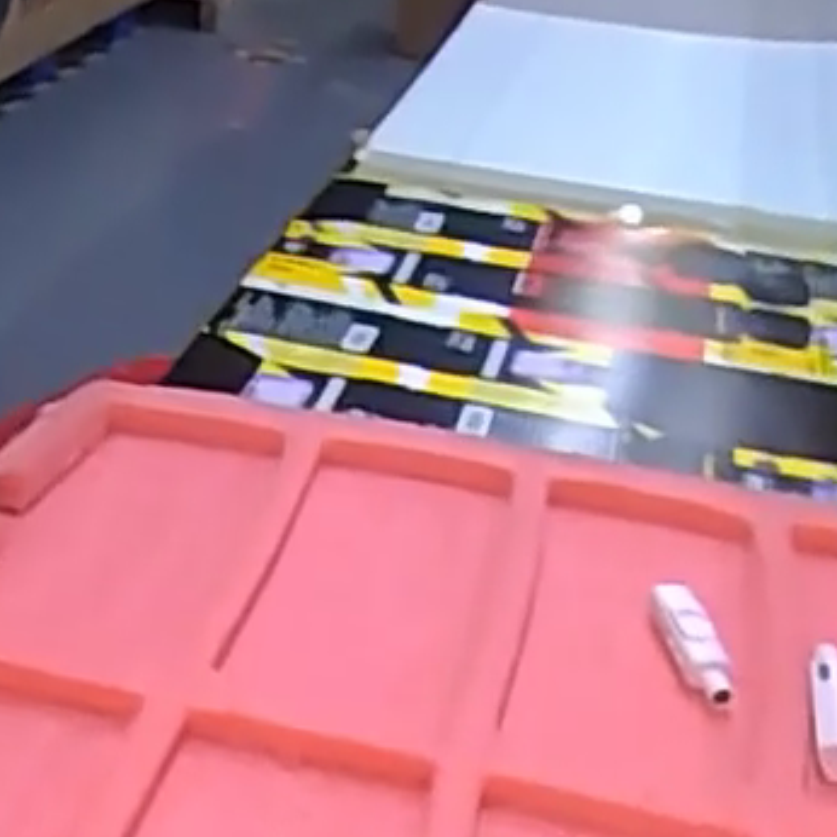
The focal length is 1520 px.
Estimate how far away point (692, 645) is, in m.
0.527
